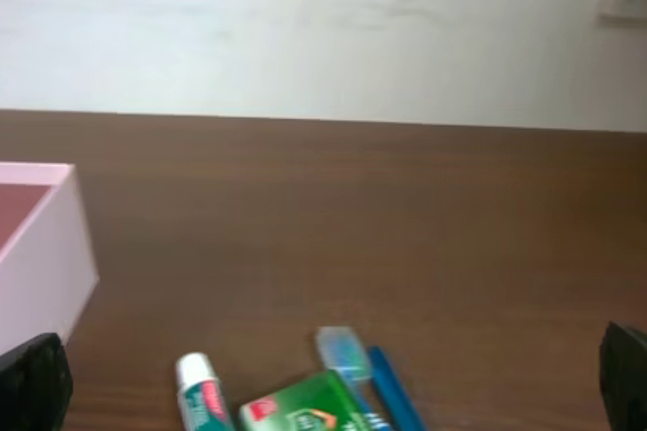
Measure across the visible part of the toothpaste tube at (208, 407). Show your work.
Real span ~ 2.1 cm
Edge pixels: (183, 414), (224, 404)
Apparent span = sqrt((224 - 183)**2 + (414 - 404)**2) = 42 px
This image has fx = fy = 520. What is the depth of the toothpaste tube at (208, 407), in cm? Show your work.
Distance = focal length * real span / apparent span = 520 * 2.1 / 42 = 26.0 cm
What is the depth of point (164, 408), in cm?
27.8
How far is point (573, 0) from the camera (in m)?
0.568
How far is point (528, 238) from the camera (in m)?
0.437
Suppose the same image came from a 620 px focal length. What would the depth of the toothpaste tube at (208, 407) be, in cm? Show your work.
Distance = focal length * real span / apparent span = 620 * 2.1 / 42 = 31.0 cm
